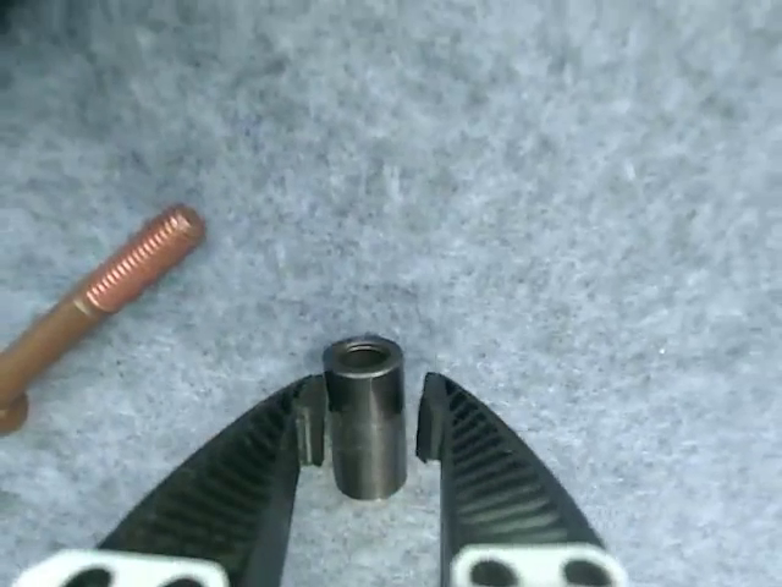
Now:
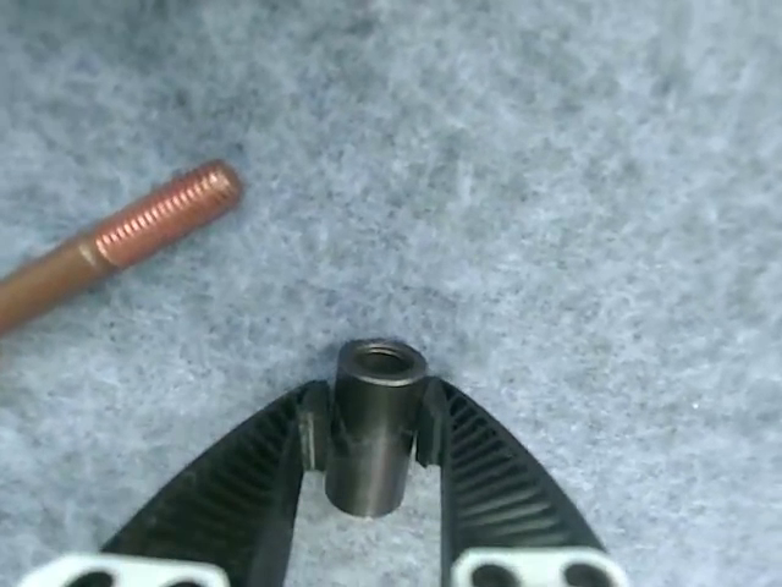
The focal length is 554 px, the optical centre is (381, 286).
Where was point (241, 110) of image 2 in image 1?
[190, 158]
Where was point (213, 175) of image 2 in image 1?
[173, 219]
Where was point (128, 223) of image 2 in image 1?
[110, 273]
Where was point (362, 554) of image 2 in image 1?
[380, 536]
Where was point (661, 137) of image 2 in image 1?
[567, 110]
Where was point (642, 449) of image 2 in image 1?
[621, 399]
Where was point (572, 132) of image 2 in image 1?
[484, 122]
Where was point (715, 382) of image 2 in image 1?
[677, 325]
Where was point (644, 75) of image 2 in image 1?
[538, 58]
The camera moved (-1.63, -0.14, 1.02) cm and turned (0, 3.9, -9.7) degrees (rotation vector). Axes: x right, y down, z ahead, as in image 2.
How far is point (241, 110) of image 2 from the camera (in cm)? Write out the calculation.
Same point in image 1: (190, 158)
Lens distortion: small
With the camera's turn undone = (190, 158) rotated by (0, -3.9, 9.7) degrees = (172, 120)
Shift in x = 172 - 241 = -69 px
Pixels from centre = 172 - 381 = -209 px
Depth = (focal length * move right - pixels from centre * move ahead) / shift = (554 * (-1.63) - (-209) * 1.02) / (-69) = (-903.02 - (-213.18)) / (-69) = -689.84 / (-69) = 10.0 cm
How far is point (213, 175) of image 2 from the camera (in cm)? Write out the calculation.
Same point in image 1: (173, 219)
Lens distortion: small
With the camera's turn undone = (173, 219) rotated by (0, -3.9, 9.7) degrees = (144, 179)
Shift in x = 144 - 213 = -69 px
Pixels from centre = 144 - 381 = -237 px
Depth = (focal length * move right - pixels from centre * move ahead) / shift = (554 * (-1.63) - (-237) * 1.02) / (-69) = (-903.02 - (-241.74)) / (-69) = -661.28 / (-69) = 9.6 cm
